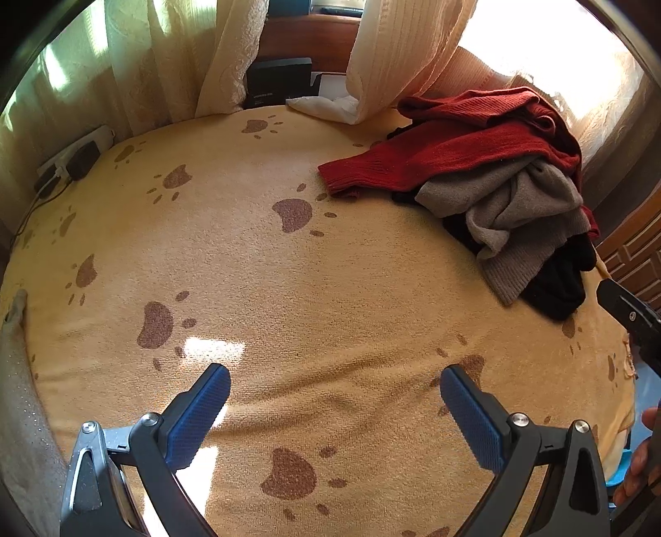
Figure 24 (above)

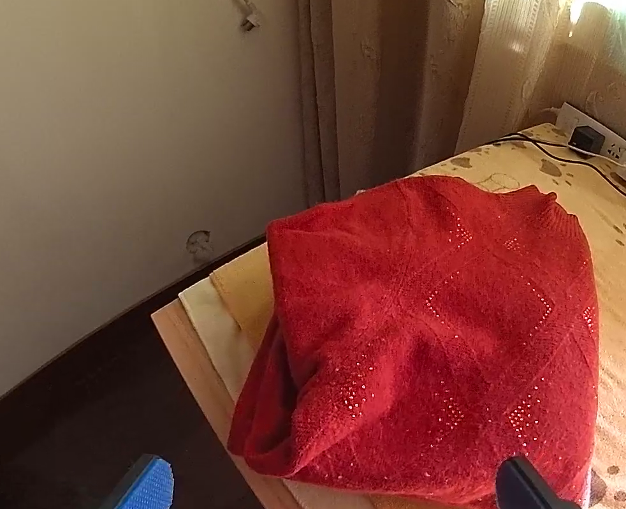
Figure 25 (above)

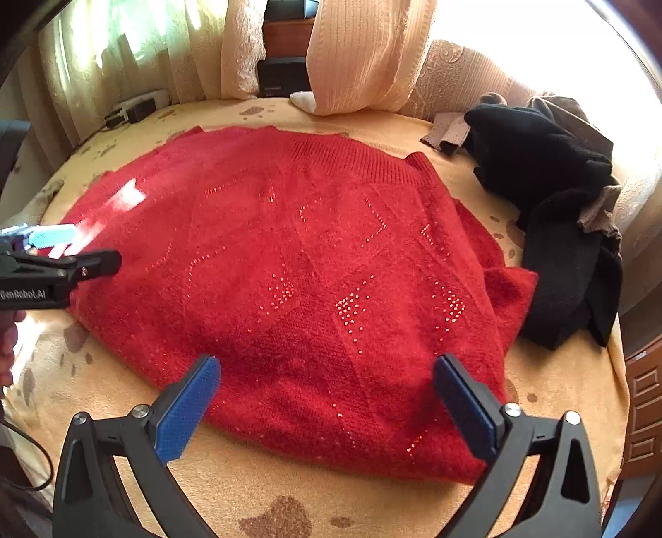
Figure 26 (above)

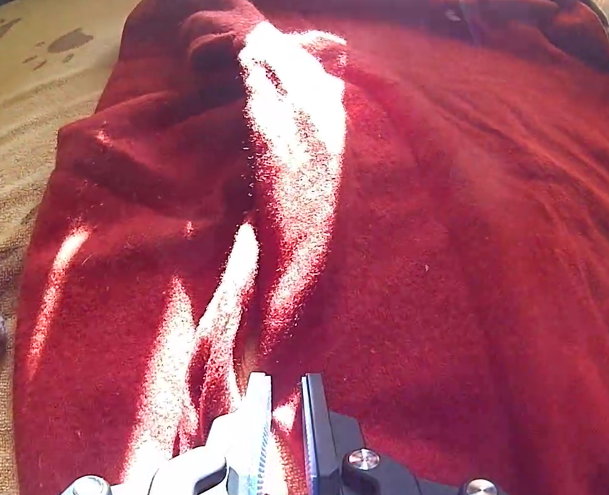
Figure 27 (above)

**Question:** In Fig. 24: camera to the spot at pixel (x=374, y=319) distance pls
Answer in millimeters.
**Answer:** 200 millimeters.

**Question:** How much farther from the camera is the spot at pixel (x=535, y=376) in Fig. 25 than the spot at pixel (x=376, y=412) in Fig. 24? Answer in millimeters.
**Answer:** 31 millimeters.

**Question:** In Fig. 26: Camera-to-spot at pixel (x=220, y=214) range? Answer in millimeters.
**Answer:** 185 millimeters.

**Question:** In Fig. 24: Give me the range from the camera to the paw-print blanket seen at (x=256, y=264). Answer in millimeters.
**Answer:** 210 millimeters.

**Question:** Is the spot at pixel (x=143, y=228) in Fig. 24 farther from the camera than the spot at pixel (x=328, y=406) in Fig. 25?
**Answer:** Yes.

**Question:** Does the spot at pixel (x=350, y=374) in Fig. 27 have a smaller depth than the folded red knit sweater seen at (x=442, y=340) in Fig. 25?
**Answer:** Yes.

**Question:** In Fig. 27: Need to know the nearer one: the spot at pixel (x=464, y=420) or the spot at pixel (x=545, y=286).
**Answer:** The spot at pixel (x=464, y=420).

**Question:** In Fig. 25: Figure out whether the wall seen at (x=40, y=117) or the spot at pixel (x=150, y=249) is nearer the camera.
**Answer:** The wall seen at (x=40, y=117).

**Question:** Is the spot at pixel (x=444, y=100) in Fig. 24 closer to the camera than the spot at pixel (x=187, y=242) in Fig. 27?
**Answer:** No.

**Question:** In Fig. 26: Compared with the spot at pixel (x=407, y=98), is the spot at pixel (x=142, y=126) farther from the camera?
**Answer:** Yes.

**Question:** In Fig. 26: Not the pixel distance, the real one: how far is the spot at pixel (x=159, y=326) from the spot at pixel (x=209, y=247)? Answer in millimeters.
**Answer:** 64 millimeters.

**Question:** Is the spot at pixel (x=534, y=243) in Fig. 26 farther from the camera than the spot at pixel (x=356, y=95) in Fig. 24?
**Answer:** No.

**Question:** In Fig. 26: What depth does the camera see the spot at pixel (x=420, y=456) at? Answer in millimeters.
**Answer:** 97 millimeters.

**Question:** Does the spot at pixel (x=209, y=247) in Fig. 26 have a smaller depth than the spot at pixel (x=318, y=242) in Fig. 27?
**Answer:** No.

